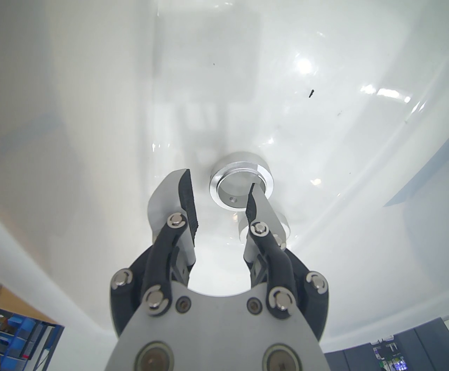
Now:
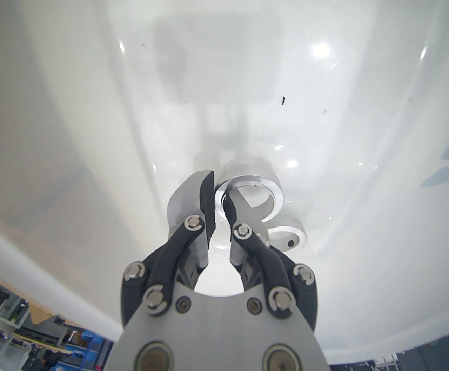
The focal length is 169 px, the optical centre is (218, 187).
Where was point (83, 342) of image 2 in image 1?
[10, 327]
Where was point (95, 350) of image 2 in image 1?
[24, 337]
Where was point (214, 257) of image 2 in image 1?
hidden
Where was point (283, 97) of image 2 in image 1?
[312, 90]
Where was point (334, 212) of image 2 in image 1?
[315, 213]
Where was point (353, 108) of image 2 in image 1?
[361, 117]
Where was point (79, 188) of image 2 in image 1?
[47, 140]
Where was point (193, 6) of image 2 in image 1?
out of view
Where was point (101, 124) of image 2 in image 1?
[97, 63]
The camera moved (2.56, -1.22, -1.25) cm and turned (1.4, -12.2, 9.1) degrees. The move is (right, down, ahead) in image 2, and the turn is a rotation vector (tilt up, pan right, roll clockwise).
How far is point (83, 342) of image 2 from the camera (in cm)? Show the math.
Same point in image 1: (10, 327)
Lens distortion: too large to triangulate
Depth ≈ 348.1 cm
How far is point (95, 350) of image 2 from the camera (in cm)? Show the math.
Same point in image 1: (24, 337)
Lens distortion: too large to triangulate
Depth ≈ 346.2 cm
